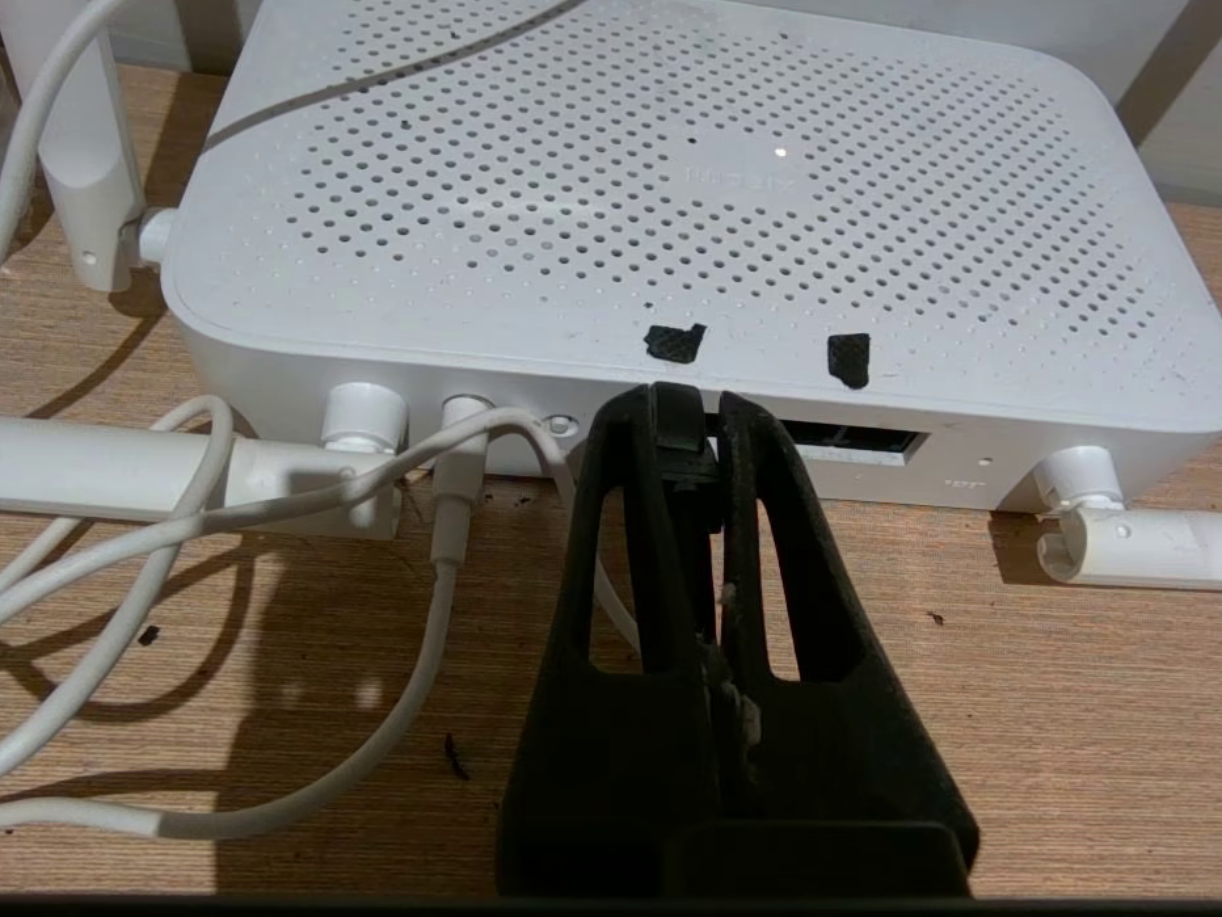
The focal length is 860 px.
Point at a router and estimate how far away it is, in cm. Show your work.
Position in the image: (565, 190)
Opposite edges: (189, 184), (1205, 289)
Apparent size = sqrt((1205 - 189)**2 + (289 - 184)**2) = 1021 px
Real size ~ 20.5 cm
Depth = focal length * real size / apparent size = 860 * 20.5 / 1021 = 17.3 cm
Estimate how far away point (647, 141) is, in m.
0.177
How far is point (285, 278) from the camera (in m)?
0.146
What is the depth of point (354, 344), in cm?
14.3
